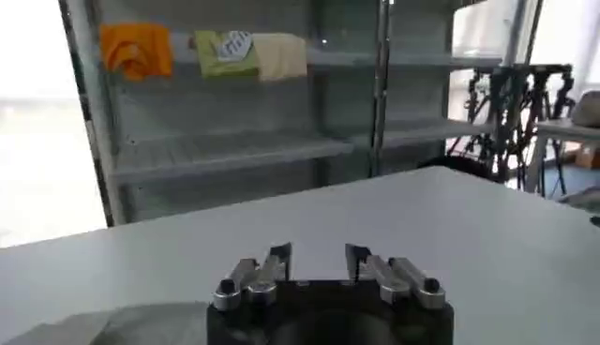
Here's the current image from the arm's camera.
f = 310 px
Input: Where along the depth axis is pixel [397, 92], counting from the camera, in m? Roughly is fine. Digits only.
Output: 1.9
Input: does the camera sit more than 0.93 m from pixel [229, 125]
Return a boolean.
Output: True
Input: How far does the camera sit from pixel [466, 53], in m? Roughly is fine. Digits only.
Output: 2.1
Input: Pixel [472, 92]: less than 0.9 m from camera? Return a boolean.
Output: False
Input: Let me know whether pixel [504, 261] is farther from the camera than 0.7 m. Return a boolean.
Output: False
